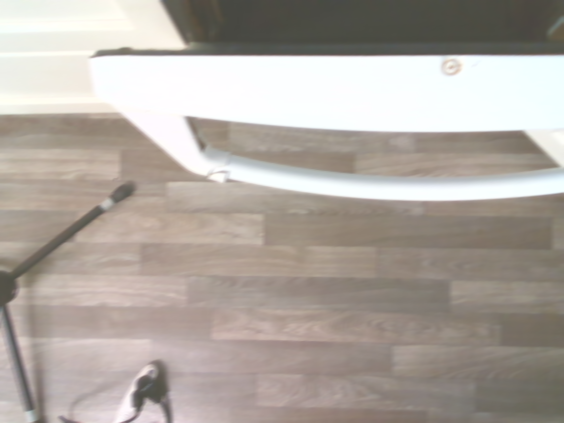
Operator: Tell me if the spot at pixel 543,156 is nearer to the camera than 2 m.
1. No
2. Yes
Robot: 2
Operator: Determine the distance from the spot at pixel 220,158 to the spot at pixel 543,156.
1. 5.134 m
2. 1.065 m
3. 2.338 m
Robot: 2
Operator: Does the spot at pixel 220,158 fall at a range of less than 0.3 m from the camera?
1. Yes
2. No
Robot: 2
